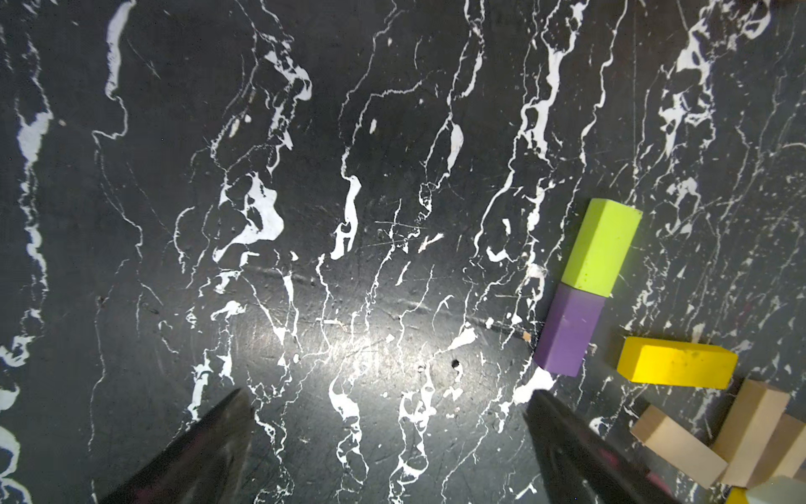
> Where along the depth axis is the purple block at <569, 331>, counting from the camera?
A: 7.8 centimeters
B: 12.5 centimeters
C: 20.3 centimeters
C
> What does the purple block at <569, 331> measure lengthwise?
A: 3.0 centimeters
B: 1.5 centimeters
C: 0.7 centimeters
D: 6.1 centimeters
D
